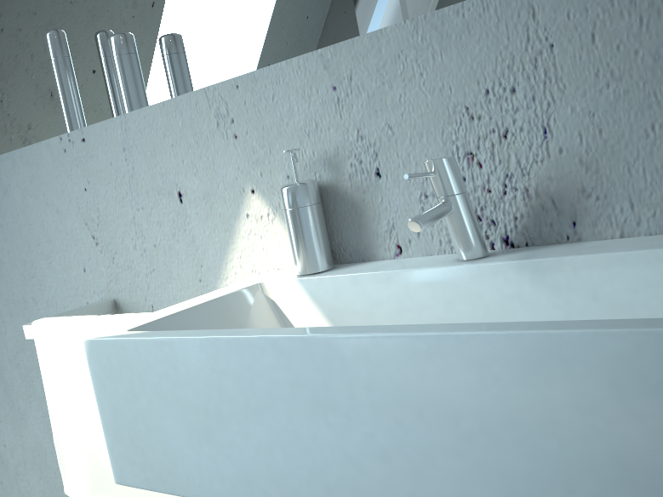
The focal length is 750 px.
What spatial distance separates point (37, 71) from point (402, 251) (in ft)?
3.68

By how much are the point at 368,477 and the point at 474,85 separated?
21.4 inches

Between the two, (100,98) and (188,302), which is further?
(100,98)

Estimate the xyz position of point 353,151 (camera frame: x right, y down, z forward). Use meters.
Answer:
(0.03, -0.15, 1.15)

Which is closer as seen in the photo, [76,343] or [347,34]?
[347,34]

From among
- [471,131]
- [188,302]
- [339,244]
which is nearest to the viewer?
[471,131]

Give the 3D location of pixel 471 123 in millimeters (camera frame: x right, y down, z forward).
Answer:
(188, -168, 1029)

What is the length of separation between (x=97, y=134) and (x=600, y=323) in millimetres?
1174

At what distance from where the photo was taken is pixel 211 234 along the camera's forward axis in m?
1.37

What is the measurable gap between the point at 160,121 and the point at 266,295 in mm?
421

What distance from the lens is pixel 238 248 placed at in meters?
1.33

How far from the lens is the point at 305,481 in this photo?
786mm

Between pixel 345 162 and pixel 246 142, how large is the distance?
0.20 m

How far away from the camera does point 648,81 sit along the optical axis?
0.89 metres

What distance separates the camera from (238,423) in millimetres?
829

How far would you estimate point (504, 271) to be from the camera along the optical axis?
96 centimetres

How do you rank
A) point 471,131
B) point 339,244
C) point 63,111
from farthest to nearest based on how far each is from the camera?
point 63,111 → point 339,244 → point 471,131

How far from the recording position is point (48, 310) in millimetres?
1743

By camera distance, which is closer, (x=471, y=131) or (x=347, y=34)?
(x=471, y=131)

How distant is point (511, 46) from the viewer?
0.97 m

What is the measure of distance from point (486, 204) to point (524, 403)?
1.52 ft

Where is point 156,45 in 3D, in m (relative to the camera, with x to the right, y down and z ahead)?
(-0.36, -0.41, 1.52)

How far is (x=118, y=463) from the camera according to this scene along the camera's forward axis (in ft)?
3.23
